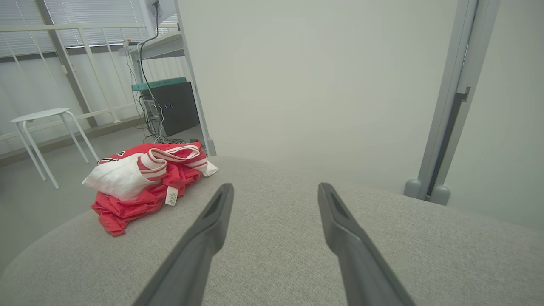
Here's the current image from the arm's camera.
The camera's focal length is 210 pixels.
### How far would I have to move to get from the small white care label at <172, 195> to the spot at <278, 185> in a straight line in mm?
195

### is the spot at <466, 208> nearer to camera compared to the small white care label at <172, 195>
Reply YES or NO.
NO

### Do you think the spot at <91, 140> or the spot at <279, 237> is closer to the camera?
spot at <279, 237>

### What distance separates the spot at <418, 184> from the camera in mm?
614

### Can you tell how far the spot at <267, 63> is from the camera in mm?
760

